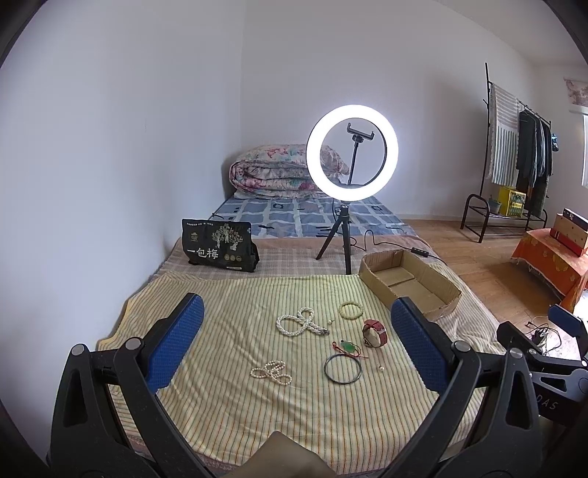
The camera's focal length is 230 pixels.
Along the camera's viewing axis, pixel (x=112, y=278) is 16 in out.
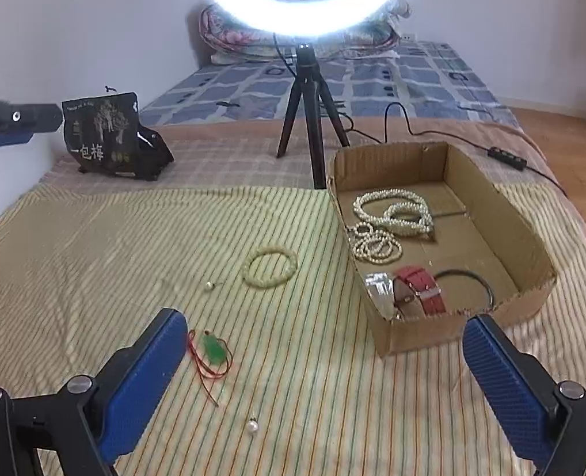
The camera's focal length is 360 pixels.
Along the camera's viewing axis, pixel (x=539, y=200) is 16 in out.
